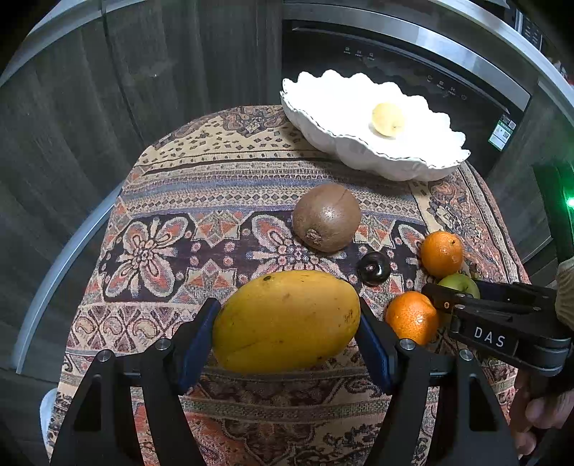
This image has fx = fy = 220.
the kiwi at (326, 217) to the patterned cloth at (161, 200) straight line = 19 centimeters
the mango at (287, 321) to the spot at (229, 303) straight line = 3 centimeters
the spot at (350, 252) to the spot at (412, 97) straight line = 34 centimeters
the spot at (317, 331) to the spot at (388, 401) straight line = 12 centimeters
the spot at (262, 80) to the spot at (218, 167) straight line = 42 centimeters
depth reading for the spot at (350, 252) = 20 centimeters
